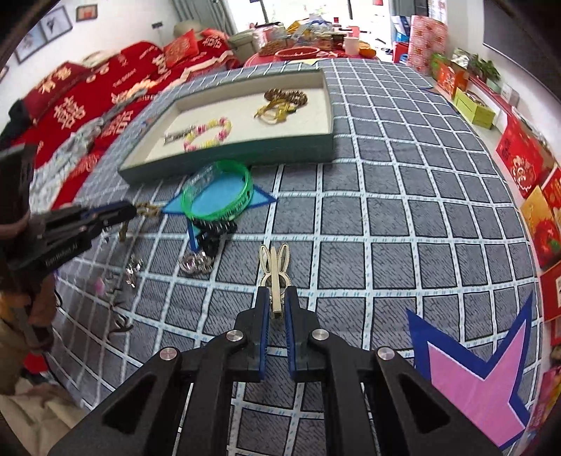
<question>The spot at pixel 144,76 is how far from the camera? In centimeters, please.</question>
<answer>126.5 cm</answer>
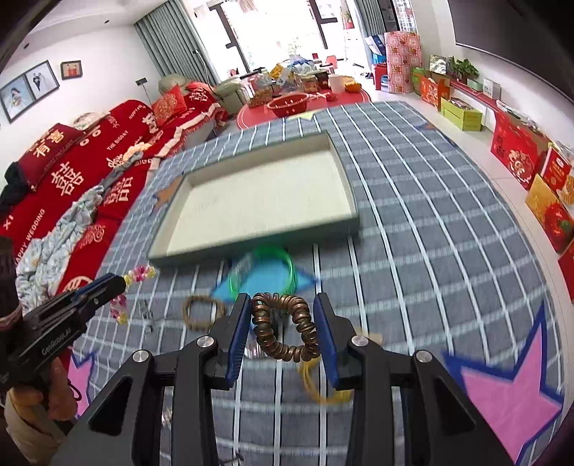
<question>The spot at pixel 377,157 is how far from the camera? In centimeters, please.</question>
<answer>31.0 cm</answer>
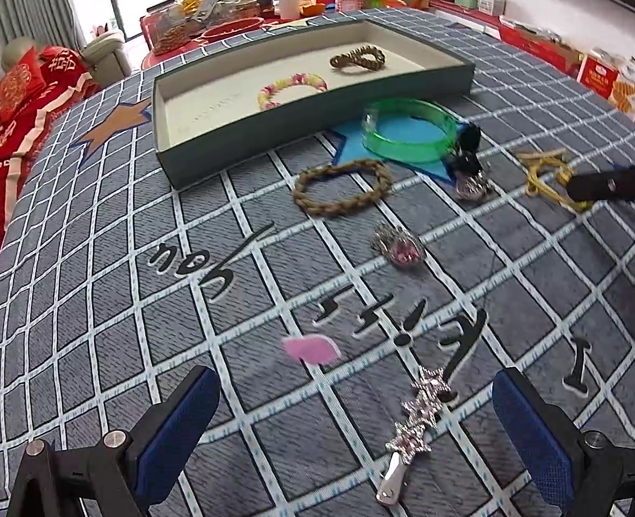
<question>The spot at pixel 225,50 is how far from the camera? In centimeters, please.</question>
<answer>33.5 cm</answer>
